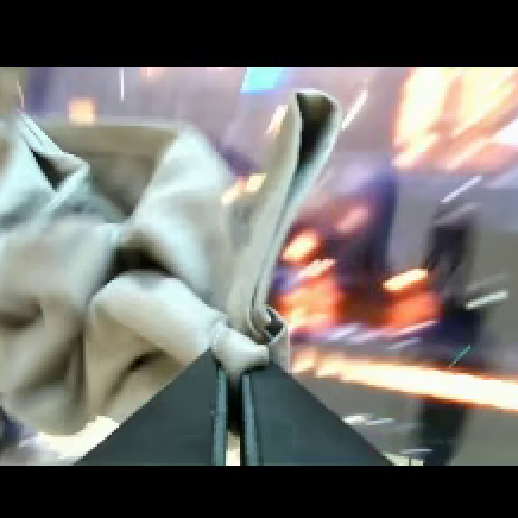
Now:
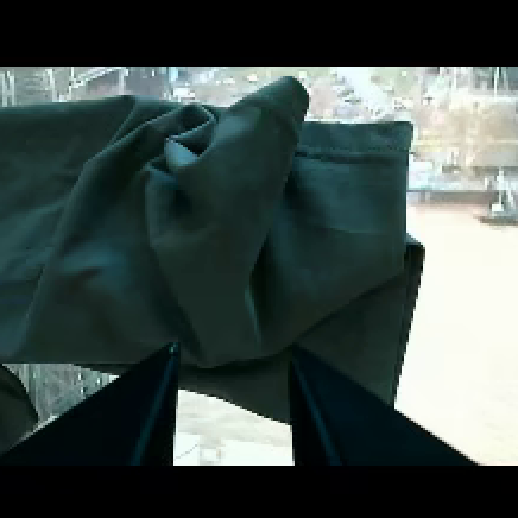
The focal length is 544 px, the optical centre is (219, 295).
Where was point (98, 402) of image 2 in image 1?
on the gripper
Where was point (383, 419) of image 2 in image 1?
on the gripper
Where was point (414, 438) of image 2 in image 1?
on the gripper
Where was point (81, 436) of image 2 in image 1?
on the gripper
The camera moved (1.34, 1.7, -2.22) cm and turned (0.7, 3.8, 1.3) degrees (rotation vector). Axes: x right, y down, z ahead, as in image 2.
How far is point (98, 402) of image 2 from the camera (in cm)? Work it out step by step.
Same point in image 1: it moves with the camera, so can't triangulate
Depth by eye: about 15.2 cm
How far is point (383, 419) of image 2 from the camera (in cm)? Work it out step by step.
Same point in image 1: it moves with the camera, so can't triangulate
Depth by eye: about 14.4 cm
